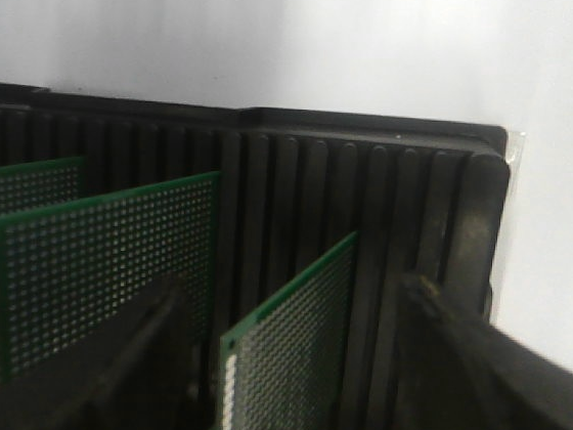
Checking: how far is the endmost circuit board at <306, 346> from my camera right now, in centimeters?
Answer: Around 14.1 centimetres.
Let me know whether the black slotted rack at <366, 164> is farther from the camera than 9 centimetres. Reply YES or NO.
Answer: YES.
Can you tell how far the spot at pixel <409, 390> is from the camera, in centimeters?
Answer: Around 11.4 centimetres.
